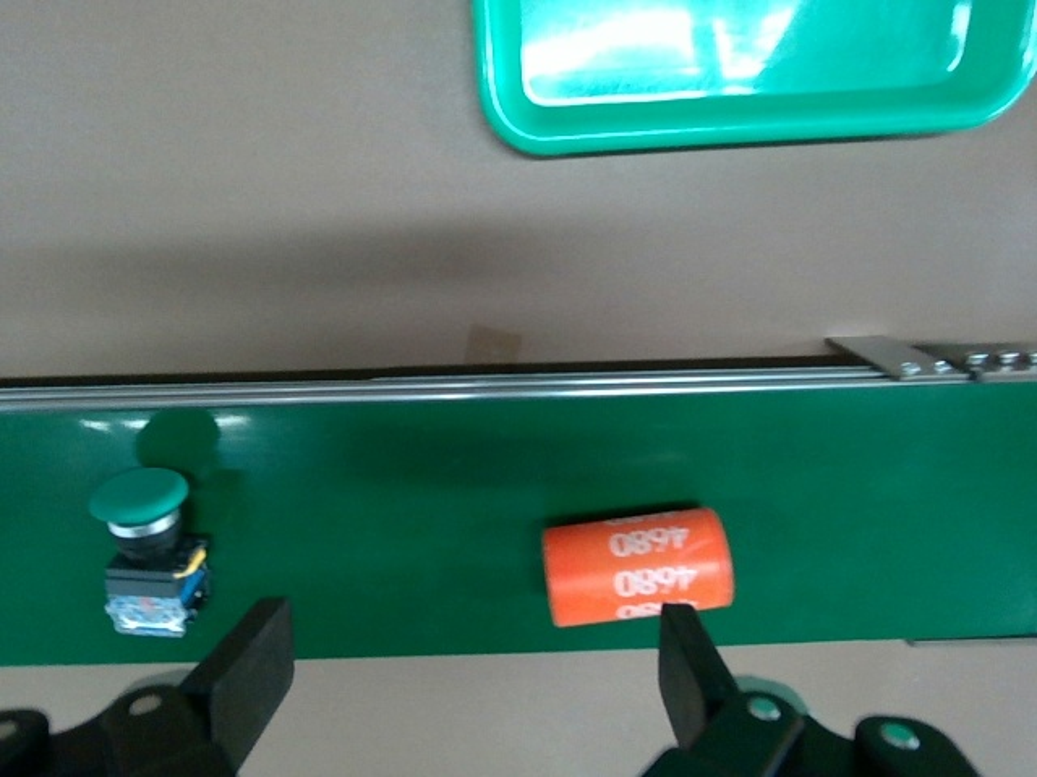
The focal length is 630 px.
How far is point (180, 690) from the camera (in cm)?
11.3
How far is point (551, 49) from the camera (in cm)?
29.7
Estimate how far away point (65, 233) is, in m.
0.325
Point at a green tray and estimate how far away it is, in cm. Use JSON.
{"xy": [580, 76], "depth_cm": 30.1}
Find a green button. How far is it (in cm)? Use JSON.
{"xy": [146, 494], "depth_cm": 28.6}
